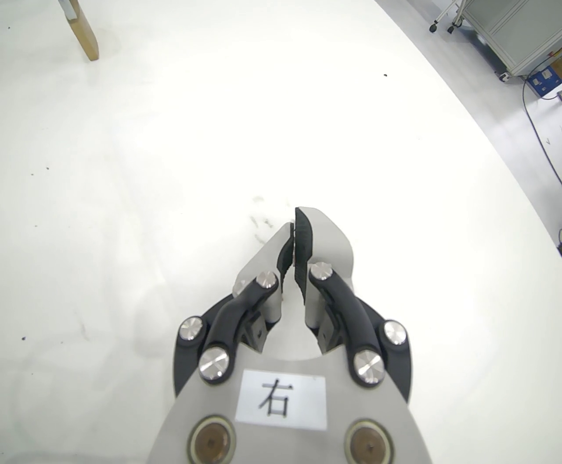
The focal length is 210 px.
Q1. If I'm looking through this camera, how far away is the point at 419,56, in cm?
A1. approximately 25.8 centimeters

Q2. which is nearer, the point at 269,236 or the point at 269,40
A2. the point at 269,236

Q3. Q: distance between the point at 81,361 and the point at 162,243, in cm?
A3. approximately 8.3 centimeters

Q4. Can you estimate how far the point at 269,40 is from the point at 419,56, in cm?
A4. approximately 20.2 centimeters

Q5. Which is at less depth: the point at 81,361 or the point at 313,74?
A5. the point at 81,361

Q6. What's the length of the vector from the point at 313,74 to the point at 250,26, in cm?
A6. approximately 8.8 centimeters

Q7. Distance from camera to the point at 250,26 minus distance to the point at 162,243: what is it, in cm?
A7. approximately 7.4 centimeters

